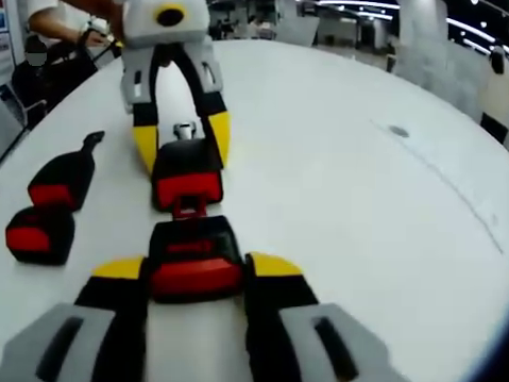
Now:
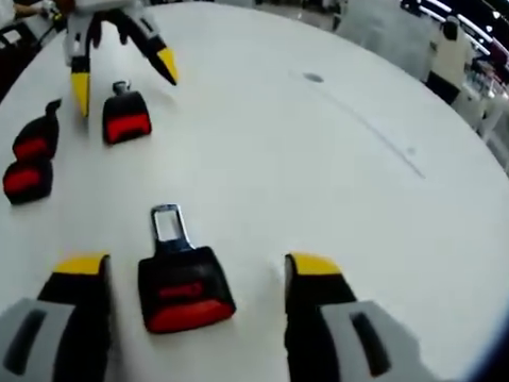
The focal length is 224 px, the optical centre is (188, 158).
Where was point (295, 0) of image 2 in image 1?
[348, 41]
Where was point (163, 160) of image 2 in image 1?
hidden
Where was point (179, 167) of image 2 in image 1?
hidden
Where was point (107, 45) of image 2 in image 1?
[165, 76]
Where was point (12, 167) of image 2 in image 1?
[21, 216]
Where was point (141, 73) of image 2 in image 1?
hidden
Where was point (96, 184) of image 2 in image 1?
hidden
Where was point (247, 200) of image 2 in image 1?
hidden
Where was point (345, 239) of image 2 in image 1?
out of view
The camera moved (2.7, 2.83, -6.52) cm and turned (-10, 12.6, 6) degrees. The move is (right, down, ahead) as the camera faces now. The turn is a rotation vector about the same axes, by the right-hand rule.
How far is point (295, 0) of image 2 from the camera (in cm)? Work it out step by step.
In image 1: (348, 41)
Lens distortion: too large to triangulate
Depth ≈ 412.7 cm
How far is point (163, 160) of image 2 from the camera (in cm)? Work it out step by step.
In image 1: hidden, so can't triangulate
Depth ≈ 20.9 cm
